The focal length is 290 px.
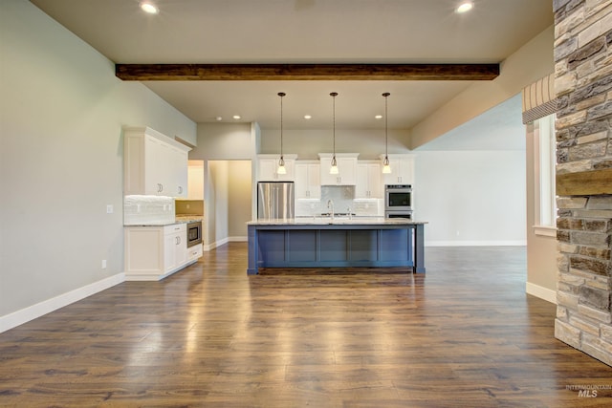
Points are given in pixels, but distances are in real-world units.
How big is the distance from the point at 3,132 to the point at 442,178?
8487mm

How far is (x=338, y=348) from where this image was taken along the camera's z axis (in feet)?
7.49

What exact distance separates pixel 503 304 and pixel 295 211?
15.8ft

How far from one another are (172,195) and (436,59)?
4868 mm

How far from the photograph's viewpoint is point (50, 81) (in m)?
3.13

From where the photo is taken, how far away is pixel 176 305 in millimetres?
3314

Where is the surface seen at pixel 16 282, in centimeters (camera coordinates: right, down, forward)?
(-276, 75, 275)

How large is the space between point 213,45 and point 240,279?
329 centimetres

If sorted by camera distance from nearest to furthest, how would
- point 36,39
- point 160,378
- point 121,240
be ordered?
1. point 160,378
2. point 36,39
3. point 121,240

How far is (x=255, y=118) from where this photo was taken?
6.80m

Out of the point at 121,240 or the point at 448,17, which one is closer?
the point at 448,17

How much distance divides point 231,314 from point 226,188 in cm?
639

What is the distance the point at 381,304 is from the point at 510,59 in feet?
12.3

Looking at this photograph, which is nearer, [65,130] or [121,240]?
[65,130]

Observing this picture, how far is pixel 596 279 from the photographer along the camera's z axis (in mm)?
2111

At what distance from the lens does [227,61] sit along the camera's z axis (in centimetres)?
414

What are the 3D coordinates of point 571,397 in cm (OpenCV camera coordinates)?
(157, 115, 170)

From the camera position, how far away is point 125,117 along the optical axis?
441cm

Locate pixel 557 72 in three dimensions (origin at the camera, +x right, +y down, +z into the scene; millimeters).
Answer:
(2088, -1098, 2400)

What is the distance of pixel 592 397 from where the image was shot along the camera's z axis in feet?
5.61

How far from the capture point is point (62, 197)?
327 centimetres

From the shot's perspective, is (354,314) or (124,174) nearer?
(354,314)

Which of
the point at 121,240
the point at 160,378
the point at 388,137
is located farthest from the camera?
the point at 388,137
